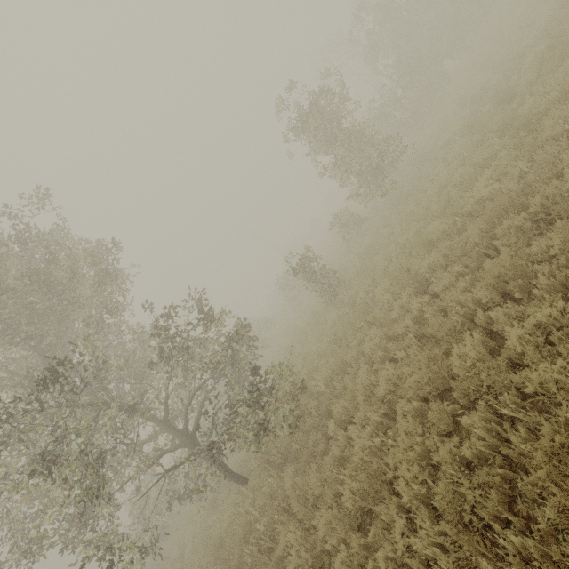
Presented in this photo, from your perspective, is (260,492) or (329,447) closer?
(329,447)

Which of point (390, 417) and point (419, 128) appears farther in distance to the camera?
point (419, 128)

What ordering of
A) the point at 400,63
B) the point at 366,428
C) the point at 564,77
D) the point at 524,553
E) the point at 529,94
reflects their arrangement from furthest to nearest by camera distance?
the point at 400,63, the point at 529,94, the point at 564,77, the point at 366,428, the point at 524,553

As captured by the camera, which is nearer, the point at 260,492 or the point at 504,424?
the point at 504,424

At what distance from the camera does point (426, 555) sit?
137 inches

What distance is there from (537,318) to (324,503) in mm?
5141

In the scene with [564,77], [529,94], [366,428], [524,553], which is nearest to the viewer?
[524,553]

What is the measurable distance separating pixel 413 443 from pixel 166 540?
19842mm

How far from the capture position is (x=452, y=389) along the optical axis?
4.81m

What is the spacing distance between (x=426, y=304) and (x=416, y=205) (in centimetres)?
632

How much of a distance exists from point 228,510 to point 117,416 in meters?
5.70

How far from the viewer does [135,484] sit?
17.6 meters

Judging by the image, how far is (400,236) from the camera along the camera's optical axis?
9.89 metres

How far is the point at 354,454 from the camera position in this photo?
517cm

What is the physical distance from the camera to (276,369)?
8.33 m

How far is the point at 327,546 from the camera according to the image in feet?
16.5

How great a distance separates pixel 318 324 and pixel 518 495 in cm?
1015

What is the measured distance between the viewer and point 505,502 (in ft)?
10.5

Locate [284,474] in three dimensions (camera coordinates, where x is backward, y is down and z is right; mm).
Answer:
(-7359, 4910, -11)

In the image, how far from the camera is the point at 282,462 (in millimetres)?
8133

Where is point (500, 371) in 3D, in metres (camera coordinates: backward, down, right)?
(-4.07, 1.24, 3.09)

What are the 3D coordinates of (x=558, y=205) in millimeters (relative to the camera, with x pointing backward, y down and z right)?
(-4746, -1313, 4576)

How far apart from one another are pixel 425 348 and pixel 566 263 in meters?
2.55
